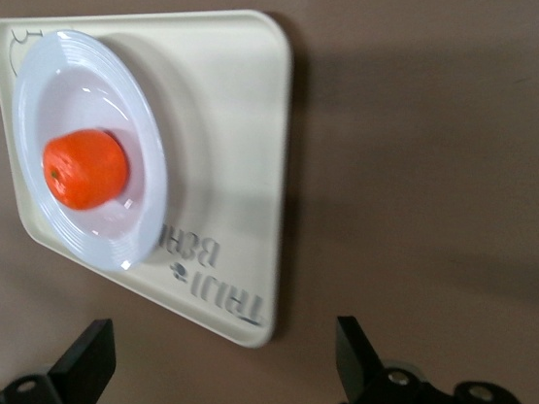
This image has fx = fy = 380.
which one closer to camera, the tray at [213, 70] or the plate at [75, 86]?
the tray
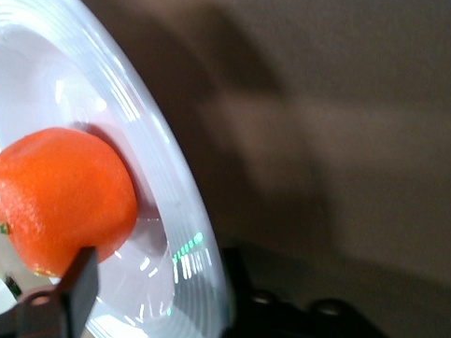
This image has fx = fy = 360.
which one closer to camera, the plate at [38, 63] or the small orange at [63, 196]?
the small orange
